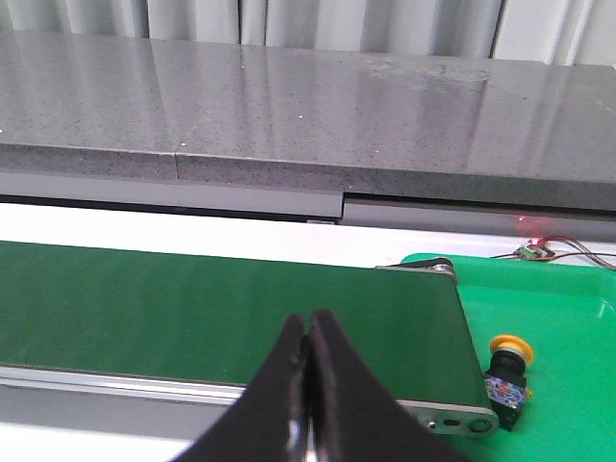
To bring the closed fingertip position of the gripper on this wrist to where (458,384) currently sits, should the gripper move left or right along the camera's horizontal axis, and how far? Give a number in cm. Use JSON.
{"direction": "right", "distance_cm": 11.1}

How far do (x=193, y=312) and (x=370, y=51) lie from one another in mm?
879

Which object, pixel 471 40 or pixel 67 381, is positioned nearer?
pixel 67 381

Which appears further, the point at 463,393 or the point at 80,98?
the point at 80,98

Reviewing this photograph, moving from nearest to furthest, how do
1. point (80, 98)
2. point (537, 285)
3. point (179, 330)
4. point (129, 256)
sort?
1. point (179, 330)
2. point (129, 256)
3. point (537, 285)
4. point (80, 98)

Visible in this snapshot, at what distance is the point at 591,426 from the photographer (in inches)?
15.78

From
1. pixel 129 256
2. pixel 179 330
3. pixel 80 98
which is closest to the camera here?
pixel 179 330

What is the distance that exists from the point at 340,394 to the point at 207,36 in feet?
3.768

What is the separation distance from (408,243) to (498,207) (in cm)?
13.4

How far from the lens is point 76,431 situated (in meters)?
0.386

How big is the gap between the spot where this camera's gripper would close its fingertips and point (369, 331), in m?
0.289

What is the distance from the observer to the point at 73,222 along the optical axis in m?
0.628

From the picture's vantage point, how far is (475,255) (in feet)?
1.964

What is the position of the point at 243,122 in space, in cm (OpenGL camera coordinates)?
(-9.1, 14.3, -69.5)

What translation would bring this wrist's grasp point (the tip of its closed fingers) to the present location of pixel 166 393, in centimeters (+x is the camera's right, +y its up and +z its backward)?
(-10.5, -9.6, -23.6)

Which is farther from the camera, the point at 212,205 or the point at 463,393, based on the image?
the point at 212,205

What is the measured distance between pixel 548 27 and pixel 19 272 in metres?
1.107

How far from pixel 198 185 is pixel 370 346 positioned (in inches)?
13.89

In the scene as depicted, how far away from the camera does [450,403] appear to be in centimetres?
33.9

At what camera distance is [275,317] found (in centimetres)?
40.5

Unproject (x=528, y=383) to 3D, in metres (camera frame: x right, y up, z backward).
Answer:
(0.205, -0.149, -0.437)

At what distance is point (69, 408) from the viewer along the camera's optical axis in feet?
1.324

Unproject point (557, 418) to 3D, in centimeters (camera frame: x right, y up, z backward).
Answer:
(21.5, -16.9, -40.7)

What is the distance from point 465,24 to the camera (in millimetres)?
1080

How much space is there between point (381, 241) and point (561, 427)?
288 millimetres

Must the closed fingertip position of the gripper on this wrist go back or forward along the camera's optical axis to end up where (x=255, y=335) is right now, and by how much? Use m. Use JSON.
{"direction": "forward", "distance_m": 0.271}

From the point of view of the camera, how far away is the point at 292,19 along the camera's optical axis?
1.089 metres
